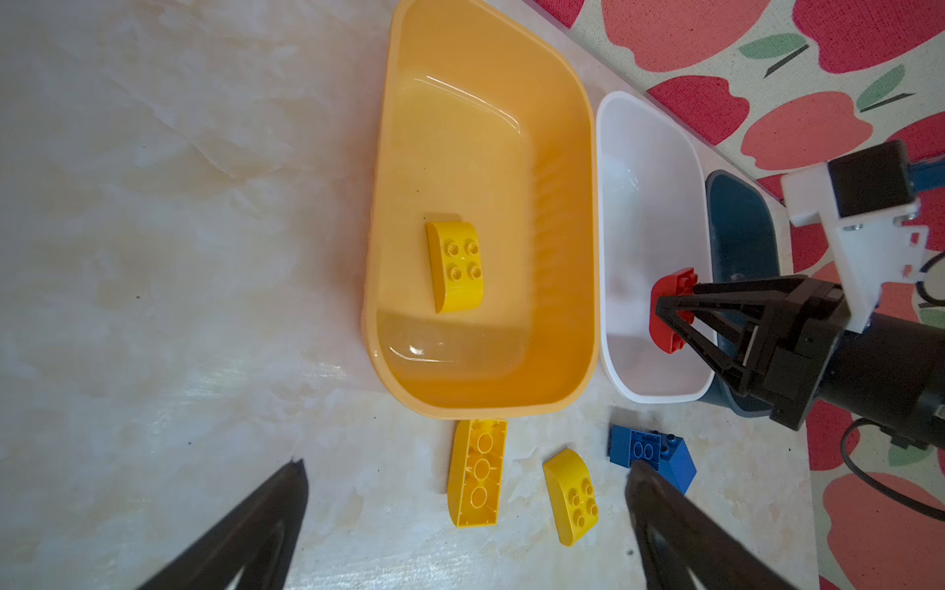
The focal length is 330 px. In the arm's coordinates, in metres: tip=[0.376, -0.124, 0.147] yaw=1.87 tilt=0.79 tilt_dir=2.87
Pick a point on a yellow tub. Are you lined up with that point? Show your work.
Yellow tub: at (487, 121)
Where the gripper would land if lowered straight down: (359, 408)
Error right in the picture ≈ 0.093 m
Error up in the picture ≈ 0.216 m
Picture right, in the arm's axes = (cos(yaw), sin(yaw)) = (cos(1.87), sin(1.87)) = (-0.295, 0.956)
Picture up, in the arm's axes = (-sin(yaw), cos(yaw)) = (-0.956, -0.295)
Move = error right * picture right + error up * picture up = 0.093 * (-0.295, 0.956) + 0.216 * (-0.956, -0.295) = (-0.234, 0.025) m
Target = tip + move = (0.376, -0.124) + (-0.234, 0.025) = (0.142, -0.099) m
Distance to move = sqrt((-0.234)^2 + 0.025^2) = 0.235 m
Lined up (within 0.02 m)? 0.235 >= 0.02, so no
